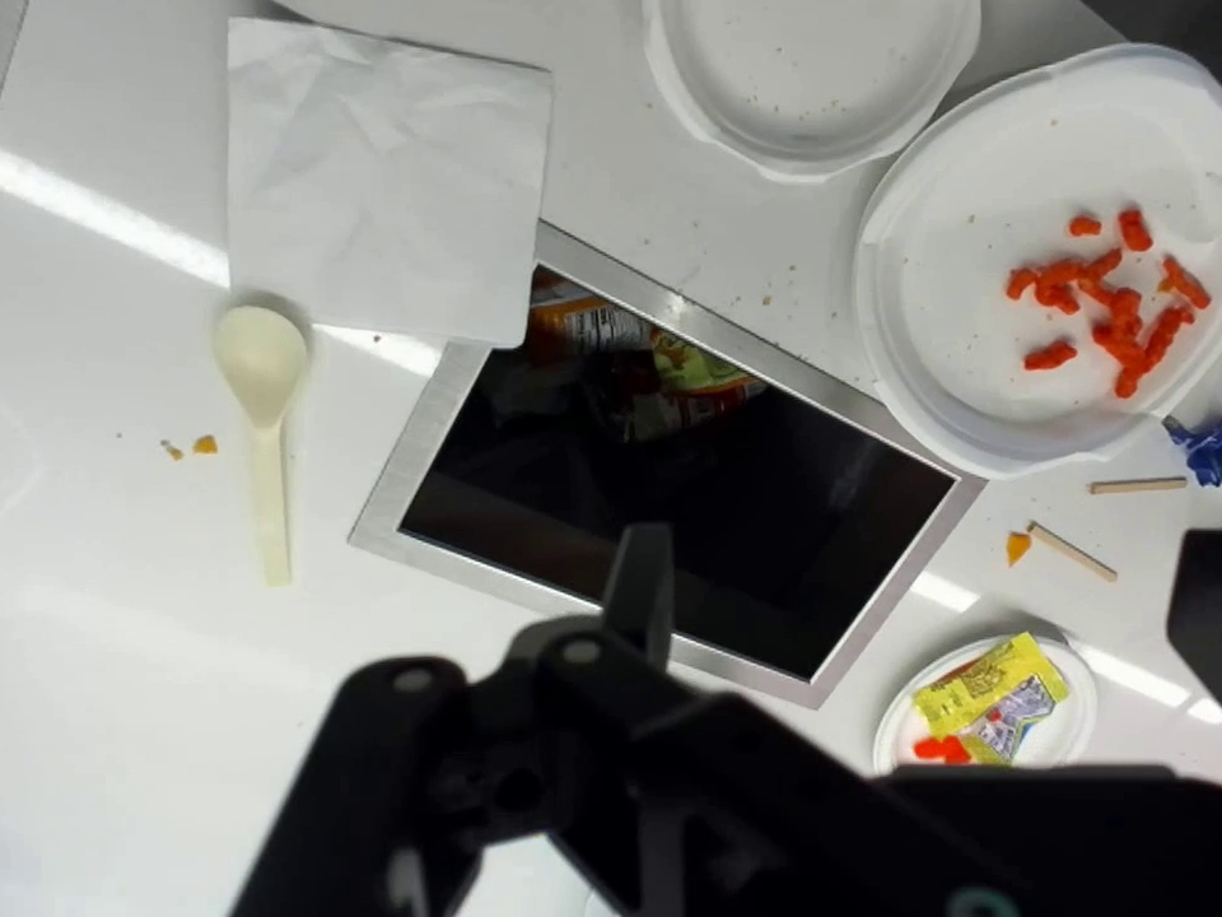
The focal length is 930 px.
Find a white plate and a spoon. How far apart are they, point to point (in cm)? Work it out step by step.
White plate: pixel (802, 80), depth: about 40.6 cm
Spoon: pixel (259, 345), depth: about 39.9 cm
Difference across the image: about 26.0 cm
Depth difference = 40.6 - 39.9 = 0.7 cm
Total distance = sqrt(difference across the image^2 + depth difference^2) = sqrt(26.0^2 + 0.7^2) = 26.0 cm
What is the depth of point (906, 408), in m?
0.458
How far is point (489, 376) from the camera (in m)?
0.434
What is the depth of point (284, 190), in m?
0.380
